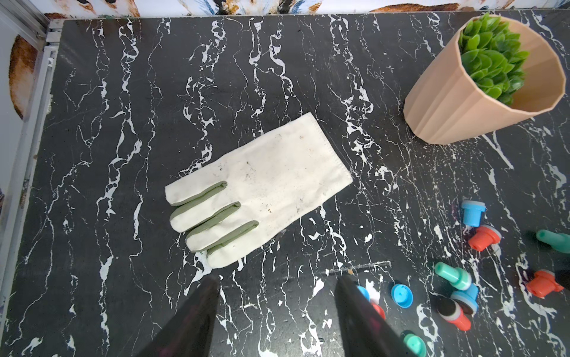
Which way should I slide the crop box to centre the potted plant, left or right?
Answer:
right
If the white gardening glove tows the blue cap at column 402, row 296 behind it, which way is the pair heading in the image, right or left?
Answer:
left
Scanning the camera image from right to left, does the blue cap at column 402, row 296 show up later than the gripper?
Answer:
no
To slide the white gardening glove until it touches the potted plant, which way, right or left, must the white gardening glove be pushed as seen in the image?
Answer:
right
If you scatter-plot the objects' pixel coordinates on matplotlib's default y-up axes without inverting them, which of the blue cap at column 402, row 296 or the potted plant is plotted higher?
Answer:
the blue cap
